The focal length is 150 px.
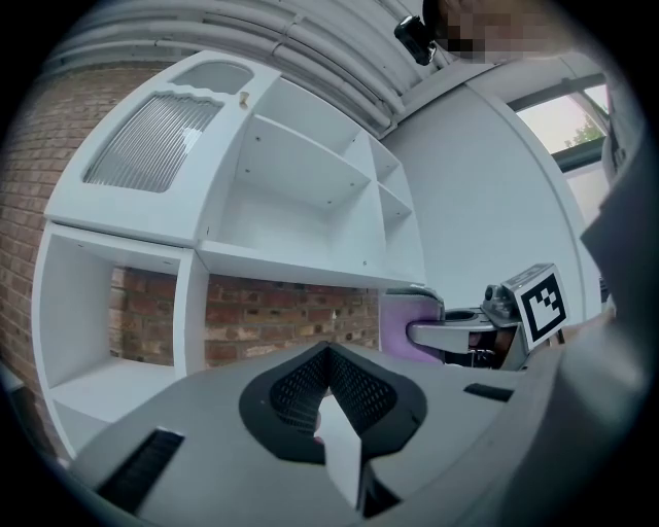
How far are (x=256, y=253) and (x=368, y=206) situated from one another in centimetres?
38.9

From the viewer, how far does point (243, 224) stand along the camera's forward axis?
437 millimetres

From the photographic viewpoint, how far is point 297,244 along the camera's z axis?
53.8 centimetres

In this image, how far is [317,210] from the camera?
621mm

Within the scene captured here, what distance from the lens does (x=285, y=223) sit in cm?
52.5

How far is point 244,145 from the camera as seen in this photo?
0.324m

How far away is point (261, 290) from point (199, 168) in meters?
0.416

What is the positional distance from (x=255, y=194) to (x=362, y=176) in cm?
36.1

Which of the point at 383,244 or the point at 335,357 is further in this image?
the point at 383,244

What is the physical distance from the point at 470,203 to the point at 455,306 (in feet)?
1.980

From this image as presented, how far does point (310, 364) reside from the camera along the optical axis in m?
0.081

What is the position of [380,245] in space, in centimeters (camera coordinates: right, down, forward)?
(14.5, -5.2, 43.2)

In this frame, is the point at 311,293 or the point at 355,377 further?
the point at 311,293

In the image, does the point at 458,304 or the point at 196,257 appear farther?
the point at 458,304

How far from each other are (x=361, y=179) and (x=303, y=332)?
597mm

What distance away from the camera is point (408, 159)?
3.449 ft

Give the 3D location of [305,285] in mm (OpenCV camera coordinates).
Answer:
(-99, 88, 617)

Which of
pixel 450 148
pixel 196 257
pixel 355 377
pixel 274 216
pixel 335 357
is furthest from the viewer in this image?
pixel 450 148

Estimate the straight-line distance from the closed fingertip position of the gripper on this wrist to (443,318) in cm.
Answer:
14.6

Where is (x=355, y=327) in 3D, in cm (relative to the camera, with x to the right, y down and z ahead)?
(13.0, 32.2, 74.1)

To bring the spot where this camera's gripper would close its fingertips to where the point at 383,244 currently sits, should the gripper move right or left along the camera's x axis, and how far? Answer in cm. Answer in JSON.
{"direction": "right", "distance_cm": 14.8}

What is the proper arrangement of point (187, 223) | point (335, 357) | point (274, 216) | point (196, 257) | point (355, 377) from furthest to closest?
point (274, 216), point (196, 257), point (187, 223), point (335, 357), point (355, 377)

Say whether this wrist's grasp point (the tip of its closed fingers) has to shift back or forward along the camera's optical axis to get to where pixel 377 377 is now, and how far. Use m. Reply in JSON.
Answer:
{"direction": "back", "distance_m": 0.050}

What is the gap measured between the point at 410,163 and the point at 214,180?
1.359 metres

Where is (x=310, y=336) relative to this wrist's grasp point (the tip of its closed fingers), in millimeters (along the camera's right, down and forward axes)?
(-86, 237, 477)

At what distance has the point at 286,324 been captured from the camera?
541 mm

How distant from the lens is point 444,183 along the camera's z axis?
82.4 cm
